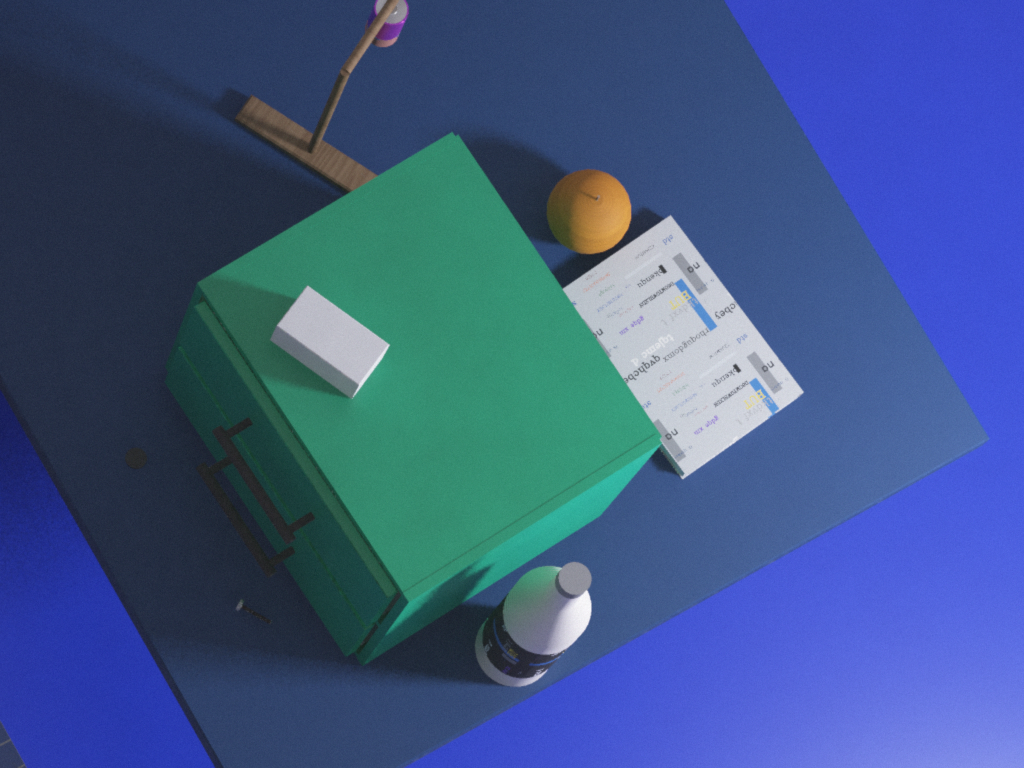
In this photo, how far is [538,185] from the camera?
13.792 feet

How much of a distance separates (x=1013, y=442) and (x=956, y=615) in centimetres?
22.1

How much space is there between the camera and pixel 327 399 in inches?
150.02

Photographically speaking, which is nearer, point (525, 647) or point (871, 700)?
point (525, 647)

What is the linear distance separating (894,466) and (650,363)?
266 mm

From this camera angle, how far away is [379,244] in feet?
12.661

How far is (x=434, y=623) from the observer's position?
160.01 inches

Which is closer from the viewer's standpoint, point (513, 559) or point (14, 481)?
point (513, 559)

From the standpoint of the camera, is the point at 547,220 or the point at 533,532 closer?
the point at 533,532

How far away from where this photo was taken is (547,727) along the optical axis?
4.704m

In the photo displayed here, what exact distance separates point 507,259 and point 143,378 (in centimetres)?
41.8

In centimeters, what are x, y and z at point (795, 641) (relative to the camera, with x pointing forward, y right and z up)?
(478.4, 32.1, -29.1)

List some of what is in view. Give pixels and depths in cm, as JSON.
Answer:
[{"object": "book", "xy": [682, 345], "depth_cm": 416.8}, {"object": "coin", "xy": [136, 458], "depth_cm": 405.2}]

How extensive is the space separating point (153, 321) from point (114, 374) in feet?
0.217

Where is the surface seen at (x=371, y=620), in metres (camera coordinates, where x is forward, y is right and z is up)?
(3.872, -0.129, -0.217)

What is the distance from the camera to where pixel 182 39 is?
13.702 ft

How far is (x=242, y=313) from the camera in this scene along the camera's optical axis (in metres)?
3.818

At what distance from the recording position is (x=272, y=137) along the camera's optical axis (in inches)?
163.52
